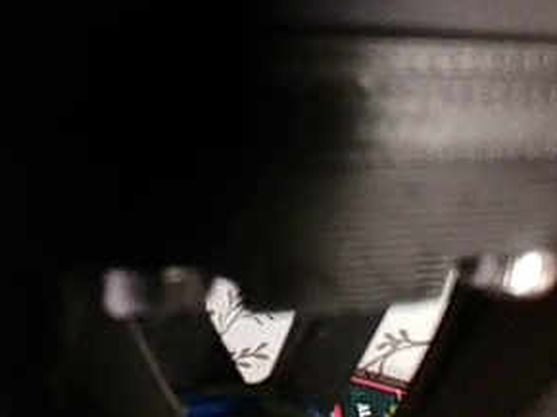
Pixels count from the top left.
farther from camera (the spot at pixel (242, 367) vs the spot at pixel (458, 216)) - the spot at pixel (242, 367)
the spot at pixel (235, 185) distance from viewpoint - 1.4 inches
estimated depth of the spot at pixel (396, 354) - 10.4 inches
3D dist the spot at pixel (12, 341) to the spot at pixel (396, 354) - 9.4 inches
